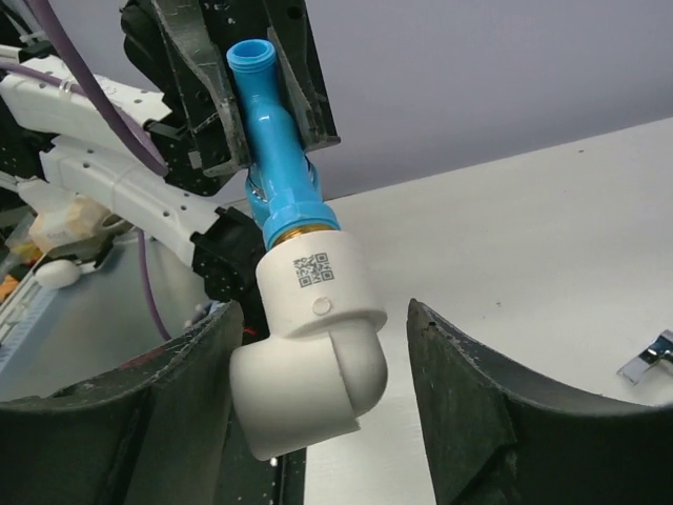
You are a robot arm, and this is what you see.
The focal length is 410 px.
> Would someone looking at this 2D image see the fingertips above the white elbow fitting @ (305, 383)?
Yep
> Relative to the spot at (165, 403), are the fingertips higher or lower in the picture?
Higher
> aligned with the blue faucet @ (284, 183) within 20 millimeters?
Nope
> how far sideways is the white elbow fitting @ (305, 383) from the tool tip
Left: 5 millimeters
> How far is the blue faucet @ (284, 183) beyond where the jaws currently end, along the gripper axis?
36 millimeters
